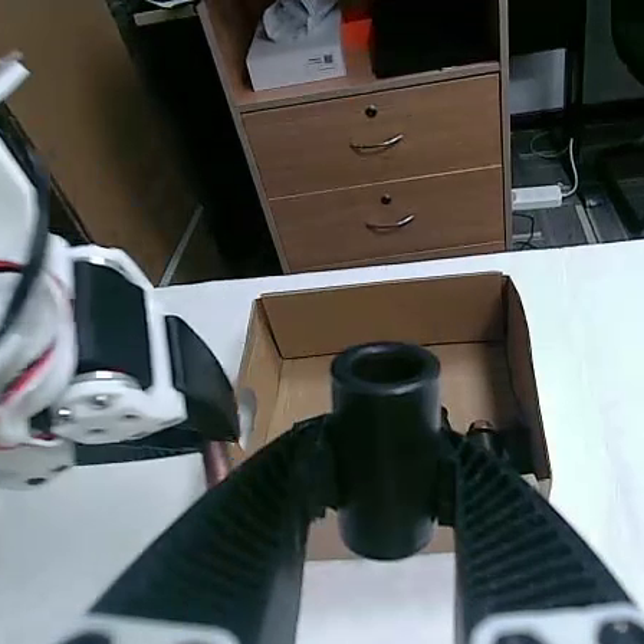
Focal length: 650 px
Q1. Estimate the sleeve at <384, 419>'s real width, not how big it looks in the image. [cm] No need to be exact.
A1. Roughly 2 cm.

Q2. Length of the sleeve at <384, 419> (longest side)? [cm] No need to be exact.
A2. I'd guess 5 cm.

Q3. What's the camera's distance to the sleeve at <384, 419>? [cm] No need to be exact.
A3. The camera is 12 cm from the sleeve at <384, 419>.

